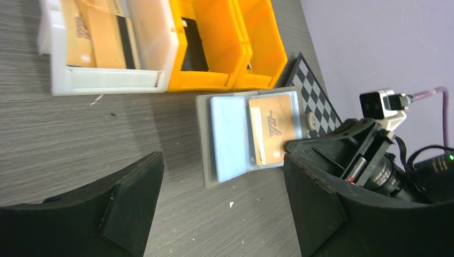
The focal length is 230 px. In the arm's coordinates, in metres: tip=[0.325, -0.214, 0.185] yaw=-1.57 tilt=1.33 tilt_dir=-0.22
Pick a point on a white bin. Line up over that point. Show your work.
White bin: pixel (76, 80)
Spot straight below the gripper: (125, 184)
Offset right in the image ≈ -0.077 m
Offset up in the image ≈ 0.087 m
Image right, in the arm's axes = (cos(yaw), sin(yaw)) = (cos(-1.57), sin(-1.57)) = (0.001, -1.000)
Image up, in the arm's axes = (-sin(yaw), cos(yaw)) = (1.000, 0.001)
Move = offset right · image right + offset up · image up = -0.077 · (0.001, -1.000) + 0.087 · (1.000, 0.001) = (0.087, 0.077) m
New position = tip + move = (0.325, -0.214) + (0.087, 0.077) = (0.412, -0.137) m
Distance to move = √(0.087² + 0.077²) = 0.116 m
Lined up before the move (within 0.02 m)? 0.116 ≥ 0.02, so no
